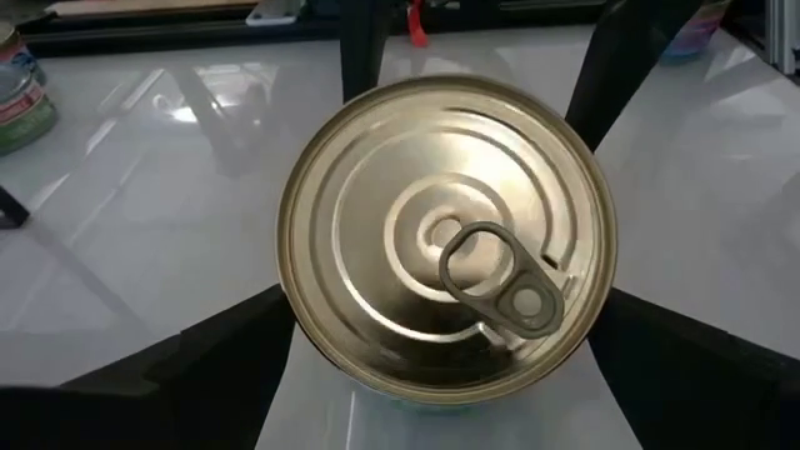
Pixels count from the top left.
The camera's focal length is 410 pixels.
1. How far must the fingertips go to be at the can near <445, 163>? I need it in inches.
1.4
